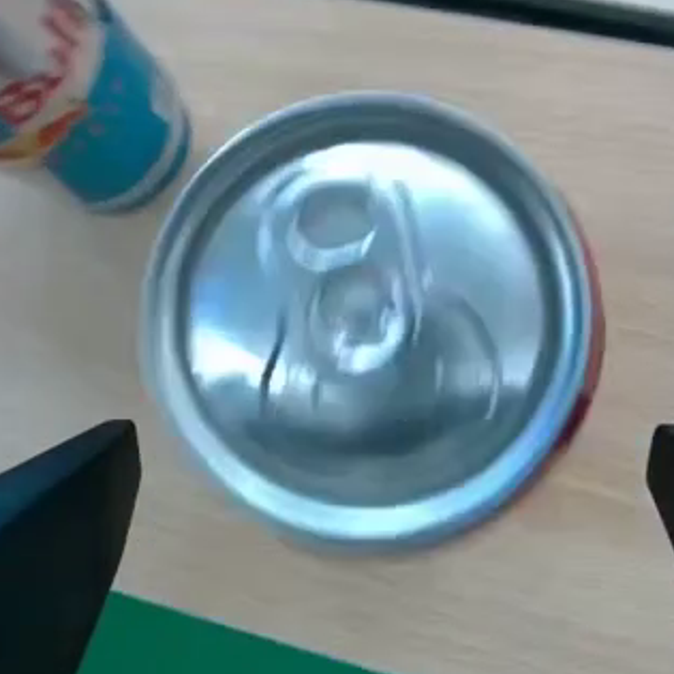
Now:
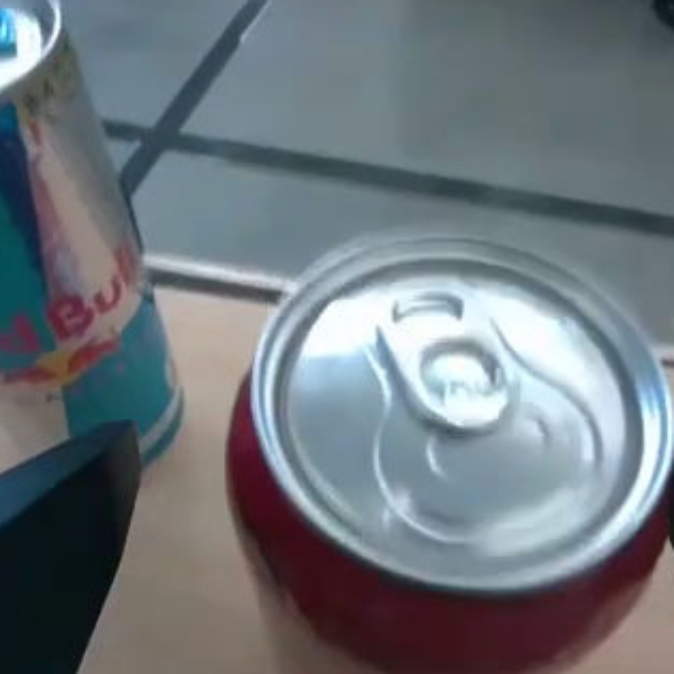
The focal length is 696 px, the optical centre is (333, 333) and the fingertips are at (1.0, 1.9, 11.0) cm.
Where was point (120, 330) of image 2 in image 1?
[84, 95]
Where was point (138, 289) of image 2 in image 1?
[95, 20]
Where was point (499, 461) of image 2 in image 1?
[397, 389]
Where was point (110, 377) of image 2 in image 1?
[89, 139]
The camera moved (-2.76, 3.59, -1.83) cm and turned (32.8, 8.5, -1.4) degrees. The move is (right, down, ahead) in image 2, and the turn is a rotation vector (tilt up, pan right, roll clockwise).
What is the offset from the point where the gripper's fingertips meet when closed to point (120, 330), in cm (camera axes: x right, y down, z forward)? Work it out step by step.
In image 1: (84, 95)
Lens distortion: small
Corrected for the turn = (84, 95) rotated by (-32.8, -8.5, 1.4) degrees = (-31, 497)
Disparity in y = 497 − 330 = 167 px
Pixels from centre = 497 − 333 = 164 px
Depth = (focal length × move down − pixels from centre × move ahead) / disparity = (696 × 3.59 − 164 × (-1.83)) / 167 = (2498.64 − (-300.12)) / 167 = 2798.76 / 167 = 16.8 cm
Right of the camera = (x − centre x) × depth / focal length = (120 − 333) × 16.8 / 696 = -5.1 cm
Down from the camera = (y − centre y) × depth / focal length = (330 − 333) × 16.8 / 696 = -0.1 cm
Offset = (right, down, depth) − fingertips = (-5.1, -0.1, 16.8) − (1.0, 1.9, 11.0) = (-6.1, -2.0, 5.8) cm
Between the fingers? no
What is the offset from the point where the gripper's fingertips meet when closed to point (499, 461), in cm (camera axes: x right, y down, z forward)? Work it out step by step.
In image 1: (397, 389)
Lens distortion: small
Corrected for the turn = (397, 389) rotated by (-32.8, -8.5, 1.4) degrees = (286, 866)
Disparity in y = 866 − 461 = 405 px
Pixels from centre = 866 − 333 = 533 px
Depth = (focal length × move down − pixels from centre × move ahead) / disparity = (696 × 3.59 − 533 × (-1.83)) / 405 = (2498.64 − (-975.39)) / 405 = 3474.03 / 405 = 8.6 cm
Right of the camera = (x − centre x) × depth / focal length = (499 − 333) × 8.6 / 696 = 2.1 cm
Down from the camera = (y − centre y) × depth / focal length = (461 − 333) × 8.6 / 696 = 1.6 cm
Offset = (right, down, depth) − fingertips = (2.1, 1.6, 8.6) − (1.0, 1.9, 11.0) = (1.1, -0.3, -2.4) cm
Between the fingers? maybe
